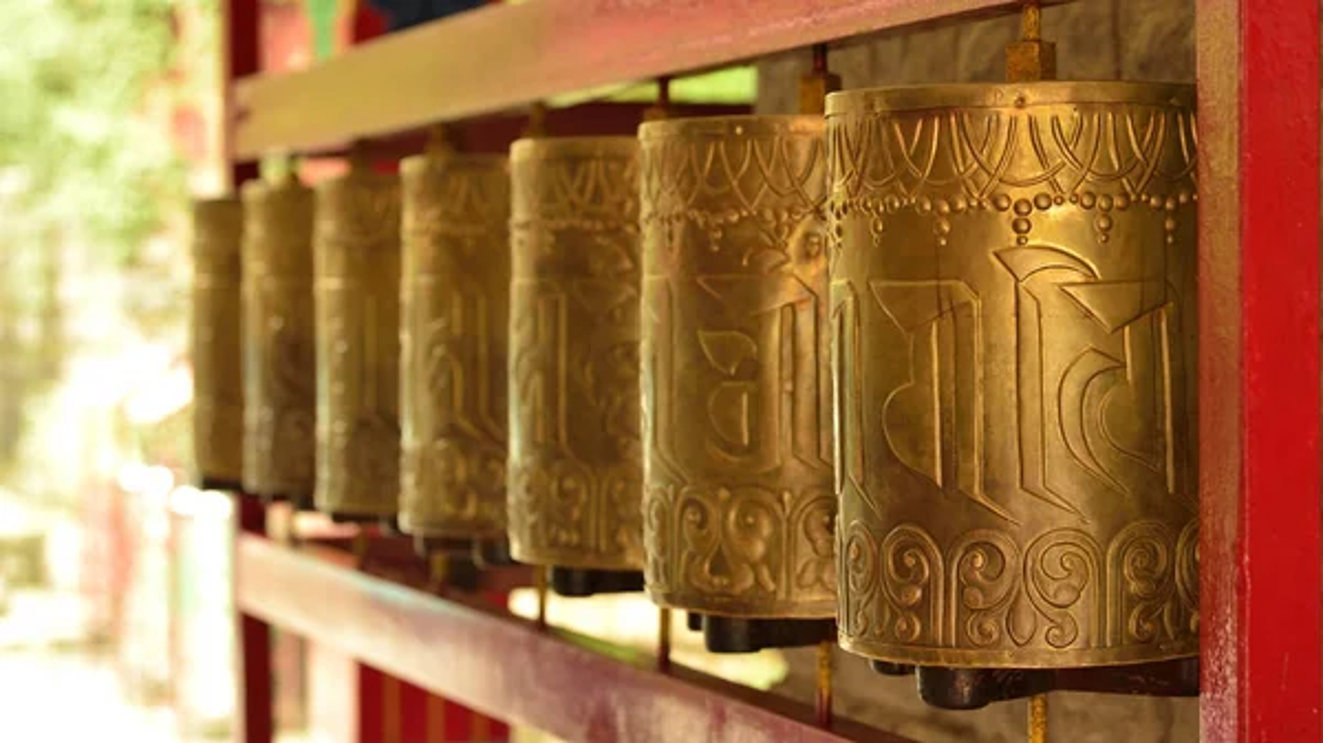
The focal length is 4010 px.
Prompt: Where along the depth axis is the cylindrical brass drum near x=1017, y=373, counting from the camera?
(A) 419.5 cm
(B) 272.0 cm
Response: (B)

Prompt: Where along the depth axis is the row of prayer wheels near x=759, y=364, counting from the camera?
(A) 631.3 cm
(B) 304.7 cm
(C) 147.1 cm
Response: (B)

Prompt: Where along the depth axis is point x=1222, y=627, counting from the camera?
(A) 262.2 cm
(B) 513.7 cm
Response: (A)

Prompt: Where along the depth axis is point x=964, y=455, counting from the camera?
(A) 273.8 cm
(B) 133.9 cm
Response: (A)

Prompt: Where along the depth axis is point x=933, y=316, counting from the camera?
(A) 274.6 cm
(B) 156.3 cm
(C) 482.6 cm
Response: (A)

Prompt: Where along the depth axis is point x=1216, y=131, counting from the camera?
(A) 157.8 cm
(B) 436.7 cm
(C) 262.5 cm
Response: (C)

